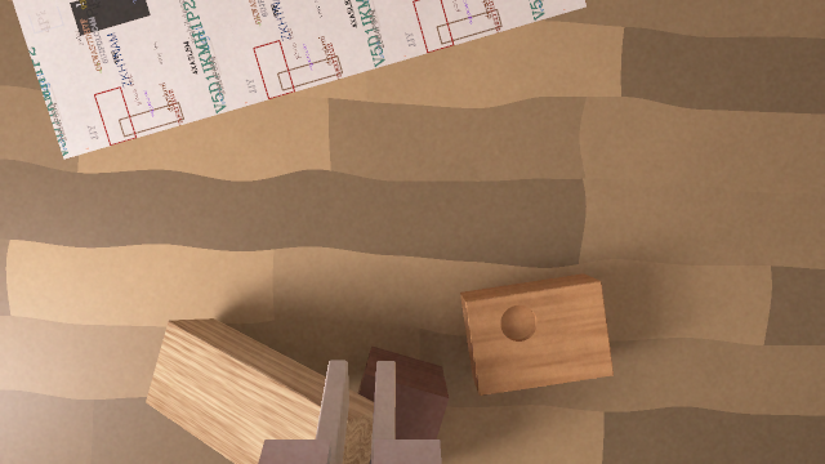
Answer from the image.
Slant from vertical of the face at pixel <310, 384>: 0 degrees
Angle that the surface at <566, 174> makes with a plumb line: 90 degrees
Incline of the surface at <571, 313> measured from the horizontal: 0 degrees
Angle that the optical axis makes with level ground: 87 degrees
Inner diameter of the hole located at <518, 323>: 19 mm
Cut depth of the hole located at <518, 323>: 5 mm
